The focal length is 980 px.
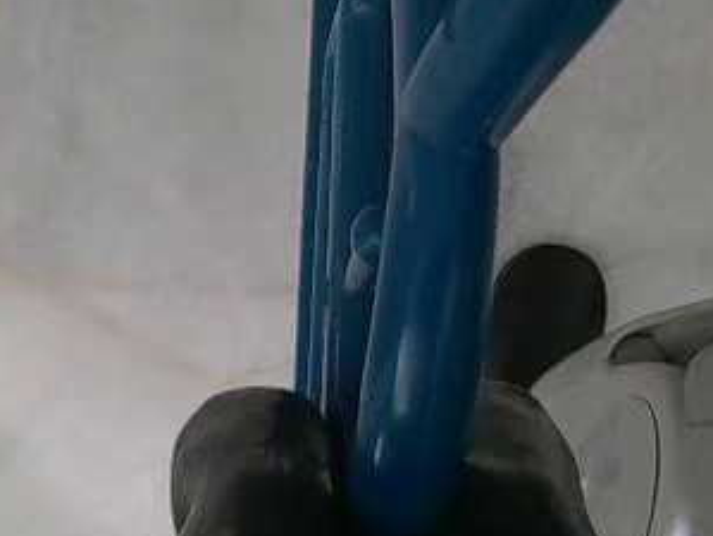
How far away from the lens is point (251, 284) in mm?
654

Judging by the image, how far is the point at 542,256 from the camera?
598mm

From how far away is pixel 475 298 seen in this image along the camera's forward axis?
0.066 m

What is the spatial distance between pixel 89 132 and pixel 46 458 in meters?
0.236

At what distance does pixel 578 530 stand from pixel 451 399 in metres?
0.013

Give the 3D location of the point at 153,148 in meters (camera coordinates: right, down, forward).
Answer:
(-0.141, -0.081, 0.665)

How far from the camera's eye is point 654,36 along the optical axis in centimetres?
61.3

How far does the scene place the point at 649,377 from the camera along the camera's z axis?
296mm

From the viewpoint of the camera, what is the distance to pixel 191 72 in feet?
2.155

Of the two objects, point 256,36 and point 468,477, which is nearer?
point 468,477

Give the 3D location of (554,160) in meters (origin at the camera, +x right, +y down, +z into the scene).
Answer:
(0.121, -0.064, 0.620)

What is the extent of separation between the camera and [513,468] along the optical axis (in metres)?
0.073

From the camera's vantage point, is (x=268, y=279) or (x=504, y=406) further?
(x=268, y=279)

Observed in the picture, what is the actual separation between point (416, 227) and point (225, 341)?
0.597 metres

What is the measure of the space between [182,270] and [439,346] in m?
0.610

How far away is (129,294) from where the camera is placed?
668 mm

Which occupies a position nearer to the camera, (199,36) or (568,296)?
(568,296)
